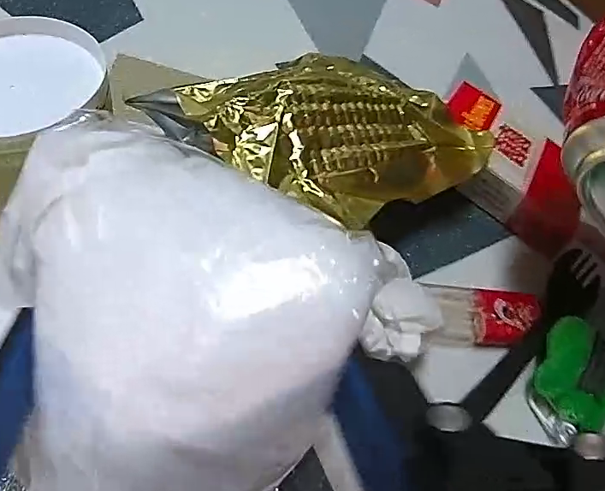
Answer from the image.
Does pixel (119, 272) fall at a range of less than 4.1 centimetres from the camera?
No.

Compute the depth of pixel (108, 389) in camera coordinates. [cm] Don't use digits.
Ten centimetres.

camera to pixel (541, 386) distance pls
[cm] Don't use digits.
Nineteen centimetres.

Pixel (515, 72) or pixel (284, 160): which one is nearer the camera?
Pixel (284, 160).

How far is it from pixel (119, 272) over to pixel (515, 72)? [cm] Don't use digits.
Thirty-three centimetres.

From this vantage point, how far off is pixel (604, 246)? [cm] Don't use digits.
Twenty-six centimetres.

